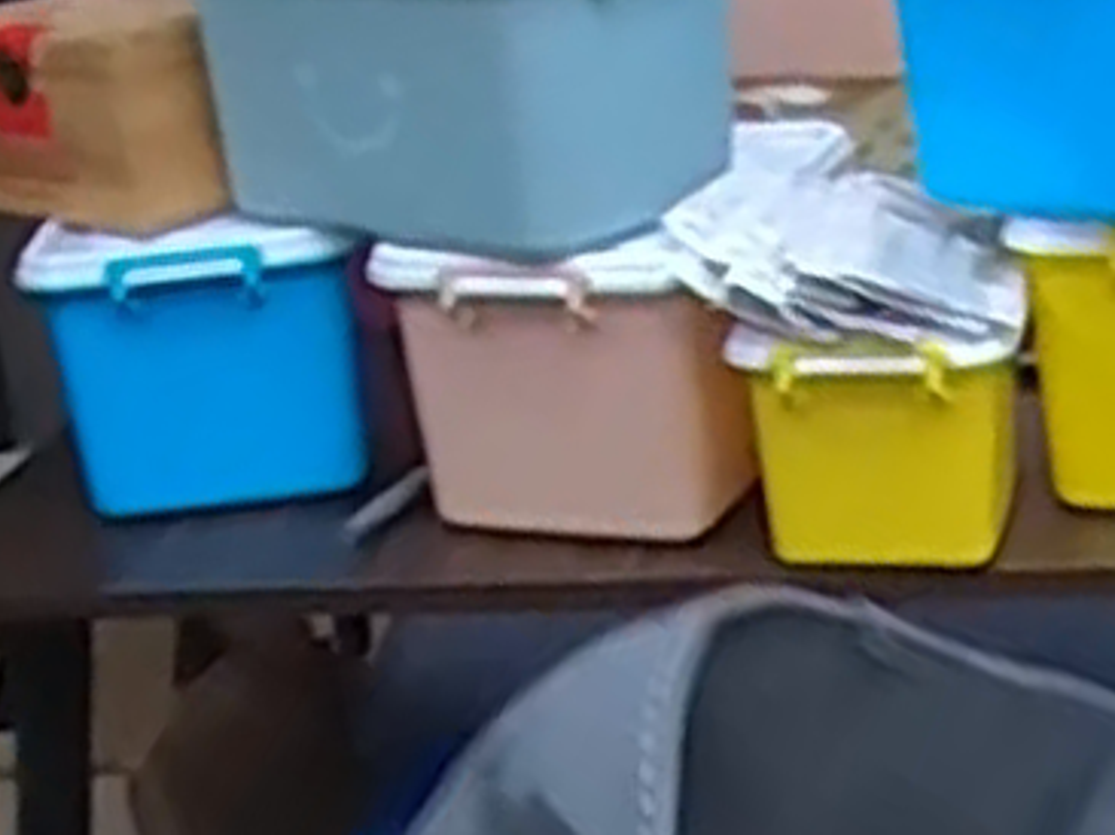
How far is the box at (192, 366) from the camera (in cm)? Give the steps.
Opposite edges: (16, 288), (352, 288)
Actual span ≈ 28.0 cm
Apparent span = 352 - 16 = 336 px
Focal length ≈ 2180 px
Depth = focal length · actual span / apparent span = 2180 · 28.0 / 336 = 181.7 cm
